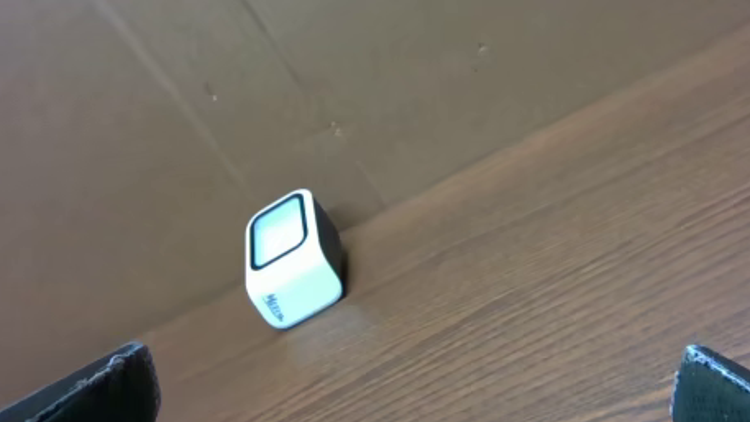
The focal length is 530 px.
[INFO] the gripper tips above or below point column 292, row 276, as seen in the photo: below
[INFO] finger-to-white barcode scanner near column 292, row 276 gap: 18 inches
